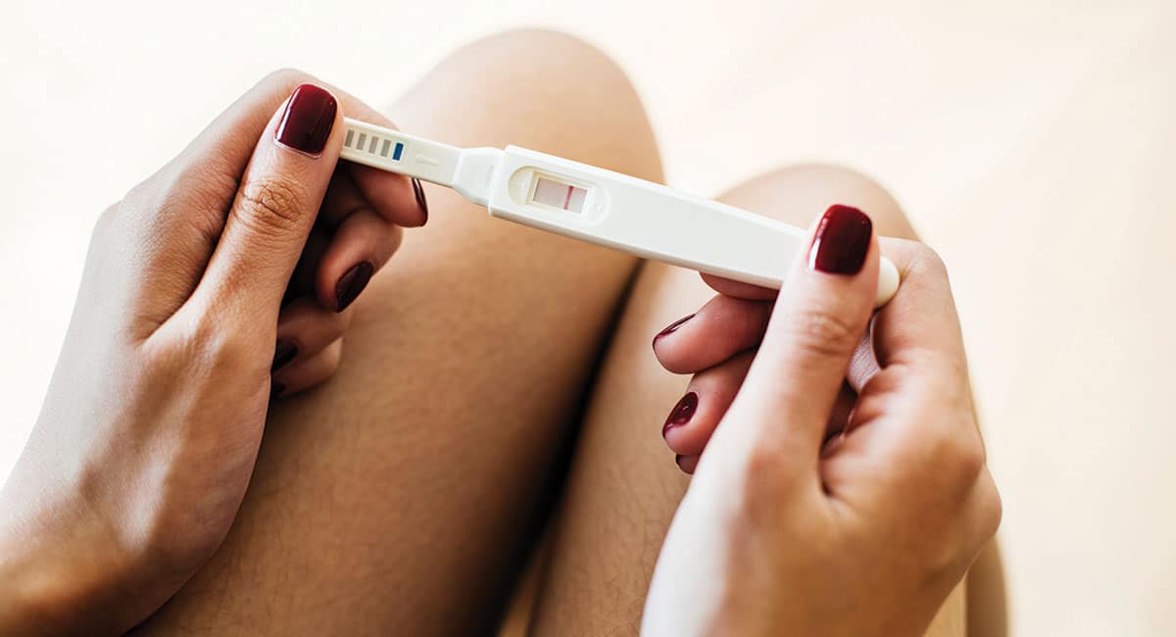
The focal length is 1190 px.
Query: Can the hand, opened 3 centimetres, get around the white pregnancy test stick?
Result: yes
